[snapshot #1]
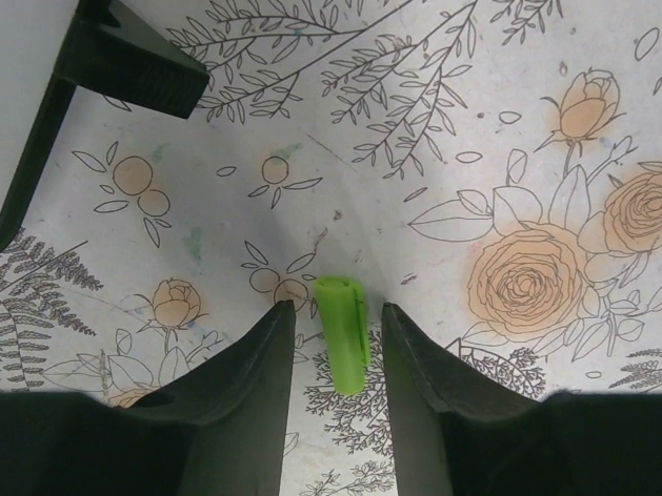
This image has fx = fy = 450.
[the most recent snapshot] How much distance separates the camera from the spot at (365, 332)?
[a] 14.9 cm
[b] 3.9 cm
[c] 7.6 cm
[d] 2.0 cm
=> a
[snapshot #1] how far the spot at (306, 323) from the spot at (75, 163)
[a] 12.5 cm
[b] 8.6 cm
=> b
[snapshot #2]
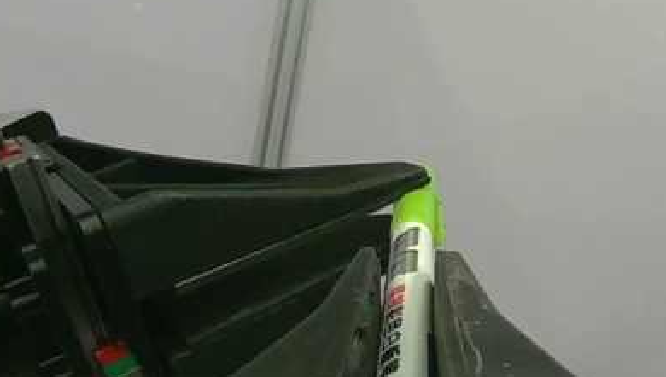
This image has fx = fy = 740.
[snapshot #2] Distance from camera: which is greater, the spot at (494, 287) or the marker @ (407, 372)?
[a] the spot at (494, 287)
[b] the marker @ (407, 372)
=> a
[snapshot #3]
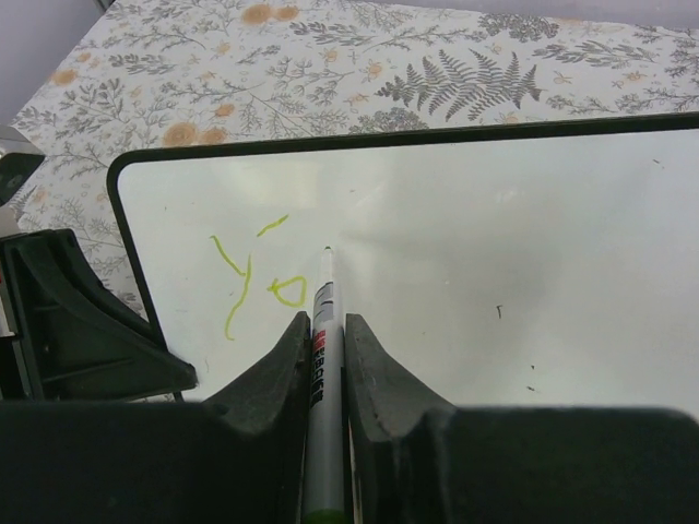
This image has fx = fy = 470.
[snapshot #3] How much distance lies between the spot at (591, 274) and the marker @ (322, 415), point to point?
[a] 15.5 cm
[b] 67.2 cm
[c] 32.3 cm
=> a
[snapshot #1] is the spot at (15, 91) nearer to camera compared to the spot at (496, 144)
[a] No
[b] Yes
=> b
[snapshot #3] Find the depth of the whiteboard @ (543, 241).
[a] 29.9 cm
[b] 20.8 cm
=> b
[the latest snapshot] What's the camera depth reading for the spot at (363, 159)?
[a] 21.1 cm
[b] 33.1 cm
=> a
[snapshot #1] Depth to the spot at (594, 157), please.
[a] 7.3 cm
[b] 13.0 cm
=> b
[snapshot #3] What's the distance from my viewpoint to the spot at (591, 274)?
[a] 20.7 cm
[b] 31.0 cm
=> a
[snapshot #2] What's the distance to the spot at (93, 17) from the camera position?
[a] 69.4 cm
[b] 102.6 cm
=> a
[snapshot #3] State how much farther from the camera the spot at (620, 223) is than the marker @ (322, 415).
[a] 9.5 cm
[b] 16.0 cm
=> a
